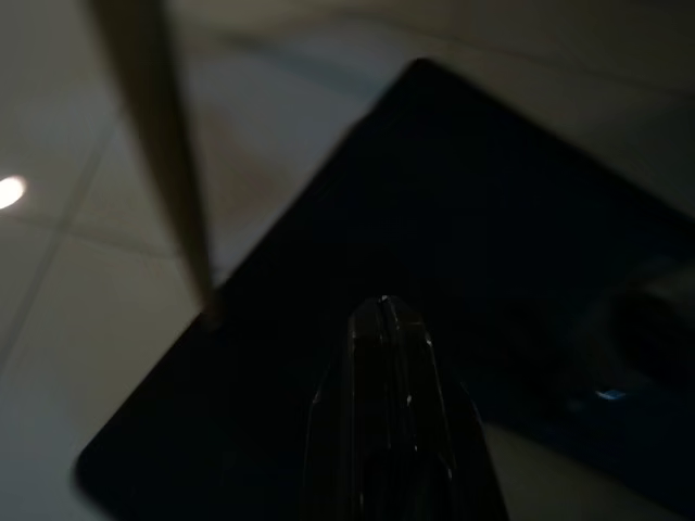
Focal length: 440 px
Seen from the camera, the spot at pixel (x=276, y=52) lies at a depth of 862 millimeters.
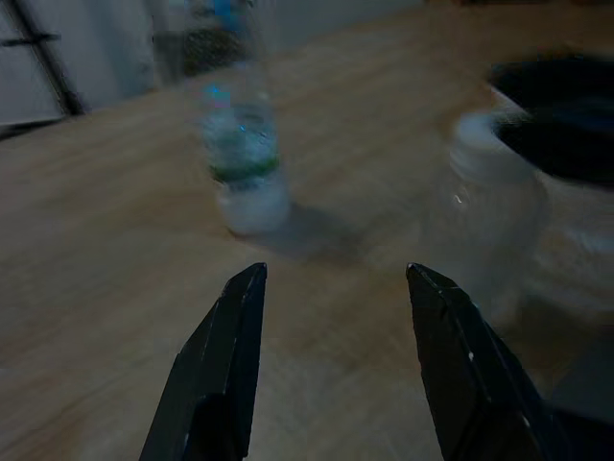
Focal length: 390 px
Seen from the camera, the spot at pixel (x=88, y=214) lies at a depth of 395 millimeters.
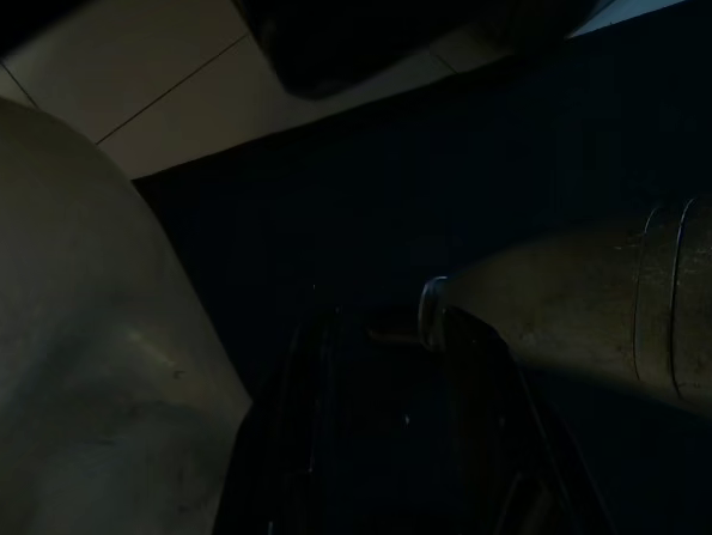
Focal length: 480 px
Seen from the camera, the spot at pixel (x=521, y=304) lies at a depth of 235 millimeters.
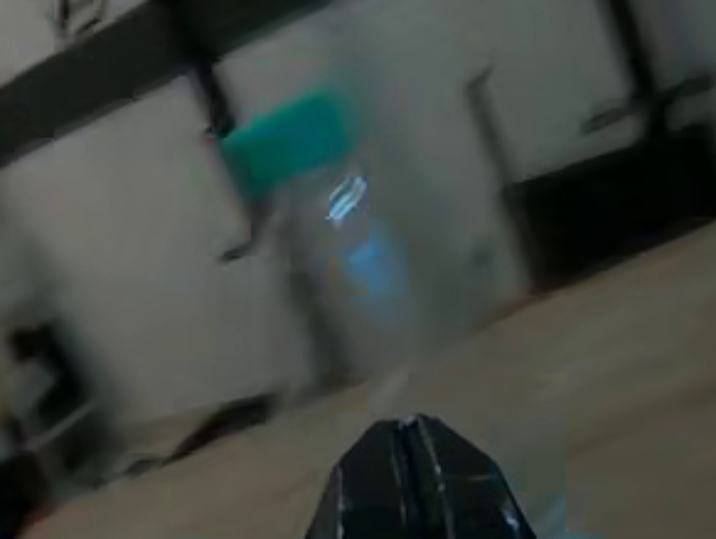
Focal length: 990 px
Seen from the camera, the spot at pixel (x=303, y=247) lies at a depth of 240 millimeters.
